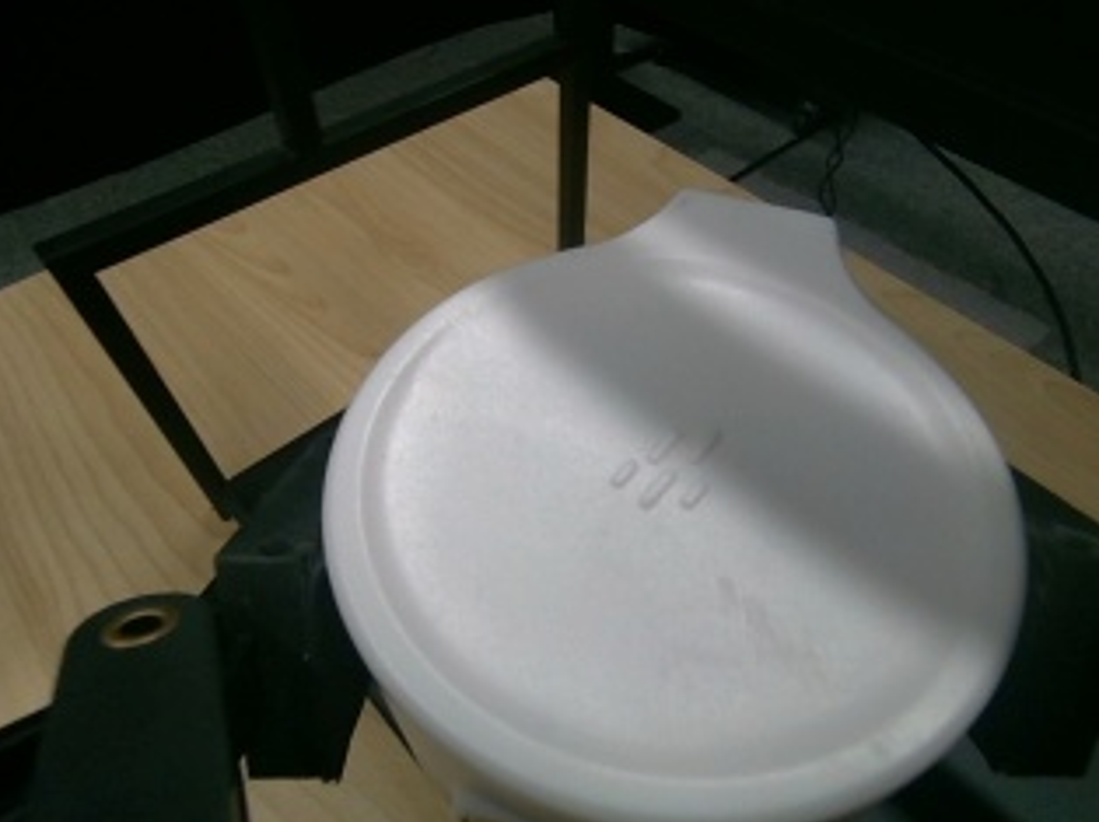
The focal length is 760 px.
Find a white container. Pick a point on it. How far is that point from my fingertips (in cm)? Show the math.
Where the fingertips would meet: at (618, 467), depth ≈ 11.2 cm
White container: at (677, 536), depth ≈ 5.8 cm
Forward = object depth - fingertip depth = 5.8 - 11.2 = -5.4 cm
Right of the fingertips ≈ 0.0 cm
Down from the fingertips ≈ 0.1 cm
Total distance = √(forward² + right² + down²) = √((-5.4)² + 0.0² + 0.1²) = 5.4 cm
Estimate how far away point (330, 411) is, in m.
0.354
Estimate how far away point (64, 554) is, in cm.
30.6
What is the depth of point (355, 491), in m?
0.060
